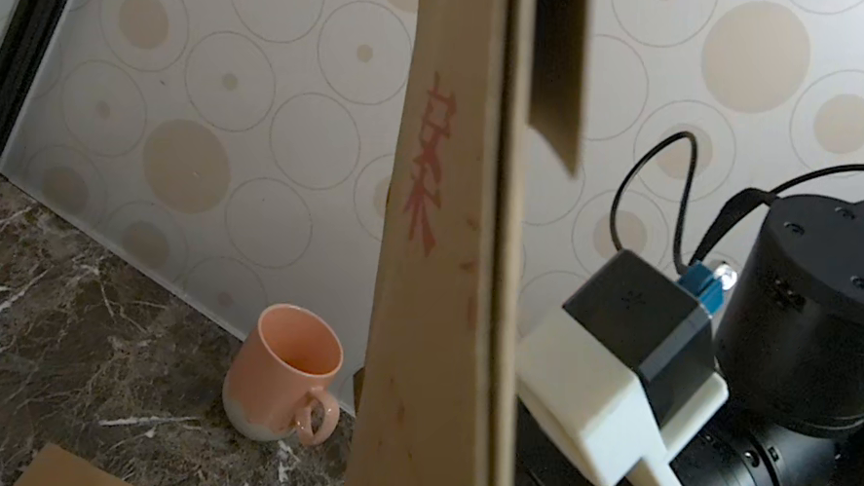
[request] Edge to edge, how wide is the pink mug? A rough figure will do. Say it as you would aloud.
[reply] Ten centimetres.
